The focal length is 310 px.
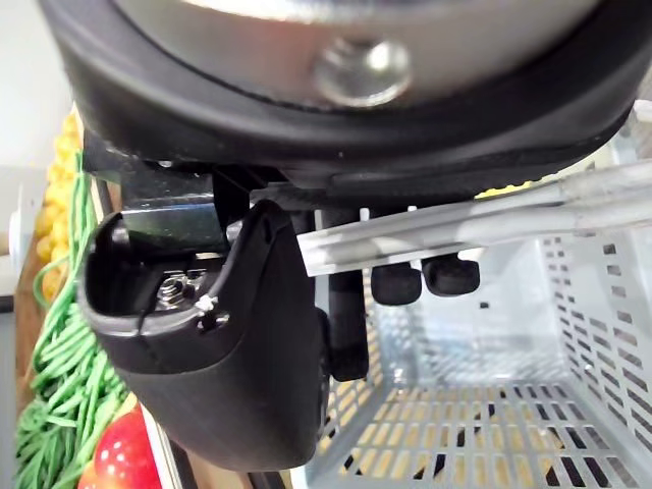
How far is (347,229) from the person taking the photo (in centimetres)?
10.6

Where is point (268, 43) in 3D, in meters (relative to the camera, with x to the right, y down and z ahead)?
(-0.008, -0.027, 0.040)

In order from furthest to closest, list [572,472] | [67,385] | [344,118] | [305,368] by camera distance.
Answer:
[67,385] > [572,472] > [305,368] > [344,118]

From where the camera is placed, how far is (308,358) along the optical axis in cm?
8.1

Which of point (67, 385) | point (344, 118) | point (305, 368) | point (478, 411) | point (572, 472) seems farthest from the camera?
point (67, 385)

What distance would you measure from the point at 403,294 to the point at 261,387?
0.08m

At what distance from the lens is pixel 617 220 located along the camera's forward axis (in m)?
0.09

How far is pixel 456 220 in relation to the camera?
0.09 metres

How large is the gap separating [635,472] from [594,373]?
7.4cm

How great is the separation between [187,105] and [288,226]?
0.116ft

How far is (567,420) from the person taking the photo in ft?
0.76

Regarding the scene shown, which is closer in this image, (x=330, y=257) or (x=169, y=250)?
(x=169, y=250)

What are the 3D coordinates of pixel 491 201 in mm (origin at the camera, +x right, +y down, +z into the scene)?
(47, -15, 92)

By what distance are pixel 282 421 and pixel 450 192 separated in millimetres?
70

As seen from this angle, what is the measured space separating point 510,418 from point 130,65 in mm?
317

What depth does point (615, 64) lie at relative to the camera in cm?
4.5

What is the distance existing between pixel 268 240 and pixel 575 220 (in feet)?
0.28

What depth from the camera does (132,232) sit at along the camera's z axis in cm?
6.0

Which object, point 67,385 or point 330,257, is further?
point 67,385

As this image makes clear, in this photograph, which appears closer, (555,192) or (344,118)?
(344,118)

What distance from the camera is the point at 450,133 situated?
0.05 meters

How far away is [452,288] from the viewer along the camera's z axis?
0.385ft

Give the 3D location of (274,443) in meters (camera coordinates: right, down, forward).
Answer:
(-0.014, 0.046, 0.073)
